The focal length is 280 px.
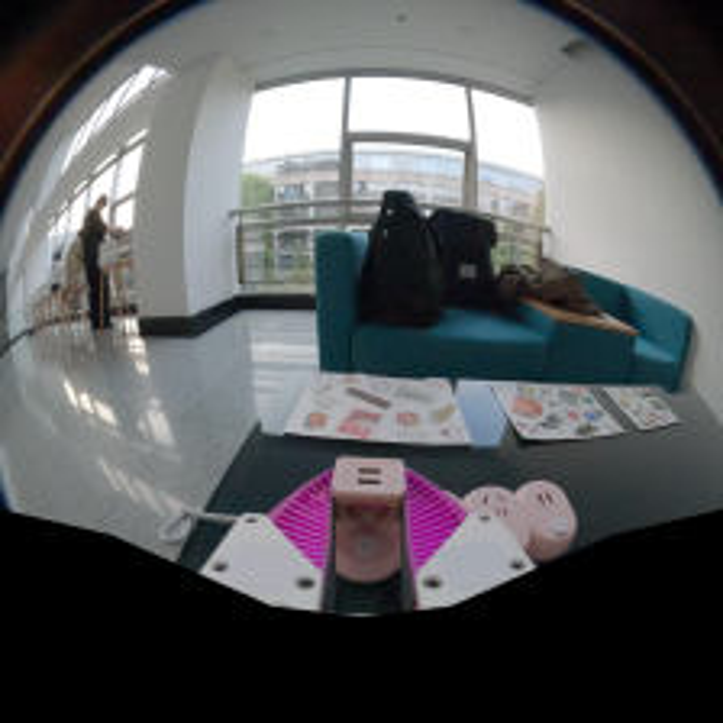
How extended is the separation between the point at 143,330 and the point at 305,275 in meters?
1.768

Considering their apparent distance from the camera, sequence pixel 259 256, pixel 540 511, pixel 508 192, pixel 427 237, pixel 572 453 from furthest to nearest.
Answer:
1. pixel 259 256
2. pixel 508 192
3. pixel 427 237
4. pixel 572 453
5. pixel 540 511

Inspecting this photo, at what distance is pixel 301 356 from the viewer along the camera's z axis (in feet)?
5.716

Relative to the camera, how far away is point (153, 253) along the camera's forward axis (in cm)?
183.6

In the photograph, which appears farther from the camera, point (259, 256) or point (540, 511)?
point (259, 256)

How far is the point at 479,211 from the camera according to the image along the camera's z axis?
2.288 metres

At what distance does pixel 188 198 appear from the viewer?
1701 mm

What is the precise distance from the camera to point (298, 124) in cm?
211.4

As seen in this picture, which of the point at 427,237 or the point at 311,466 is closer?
the point at 311,466

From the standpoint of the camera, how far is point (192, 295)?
206.9cm

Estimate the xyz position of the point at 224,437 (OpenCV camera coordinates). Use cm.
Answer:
(-55.5, 30.9, 101.2)

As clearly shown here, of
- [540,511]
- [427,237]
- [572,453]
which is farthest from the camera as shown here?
[427,237]

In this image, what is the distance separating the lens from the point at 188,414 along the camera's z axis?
1126mm

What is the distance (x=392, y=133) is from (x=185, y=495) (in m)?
3.143

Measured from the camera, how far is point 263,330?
2191 mm

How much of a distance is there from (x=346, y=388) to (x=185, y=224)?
228.7 cm

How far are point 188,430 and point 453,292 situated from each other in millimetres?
1239

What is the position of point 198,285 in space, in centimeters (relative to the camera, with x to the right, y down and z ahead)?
(-145.0, -66.4, 213.7)

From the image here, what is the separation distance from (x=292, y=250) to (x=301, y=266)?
0.652 ft

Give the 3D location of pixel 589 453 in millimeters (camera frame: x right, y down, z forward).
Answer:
(294, 121, 258)

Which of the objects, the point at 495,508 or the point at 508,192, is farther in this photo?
the point at 508,192

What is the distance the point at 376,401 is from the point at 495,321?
690 mm

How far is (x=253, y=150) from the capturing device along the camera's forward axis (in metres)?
2.260
